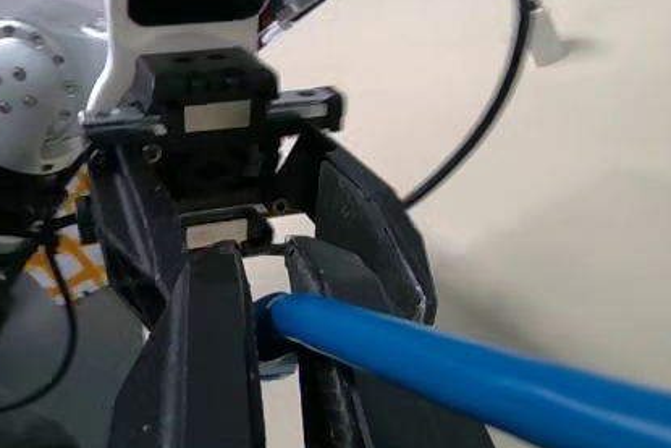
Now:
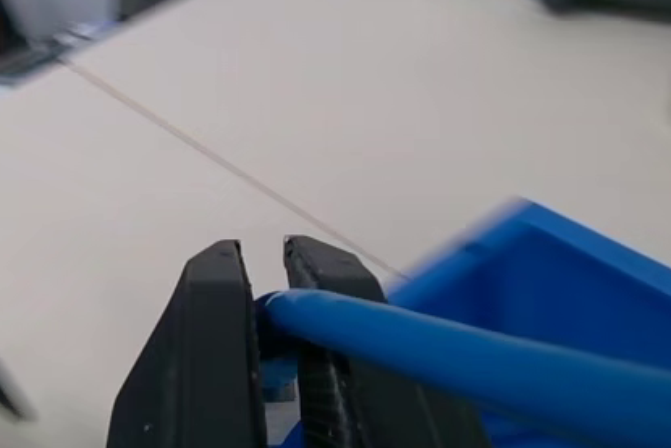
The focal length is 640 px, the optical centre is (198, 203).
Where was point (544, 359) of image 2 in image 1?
on the gripper
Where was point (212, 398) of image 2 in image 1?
on the gripper
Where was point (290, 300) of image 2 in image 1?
on the gripper
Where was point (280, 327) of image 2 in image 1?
on the gripper
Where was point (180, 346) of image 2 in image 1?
on the gripper
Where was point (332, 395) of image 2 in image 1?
on the gripper
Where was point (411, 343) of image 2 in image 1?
on the gripper
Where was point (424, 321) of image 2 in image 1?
on the gripper
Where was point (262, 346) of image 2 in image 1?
on the gripper
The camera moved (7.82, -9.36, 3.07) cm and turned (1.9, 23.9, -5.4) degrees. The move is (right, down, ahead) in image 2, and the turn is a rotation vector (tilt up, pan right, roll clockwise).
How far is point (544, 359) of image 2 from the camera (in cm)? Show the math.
Match in image 1: it moves with the camera, so can't triangulate
Estimated depth ≈ 4.8 cm
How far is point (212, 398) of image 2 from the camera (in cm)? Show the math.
Match in image 1: it moves with the camera, so can't triangulate
Estimated depth ≈ 6.3 cm
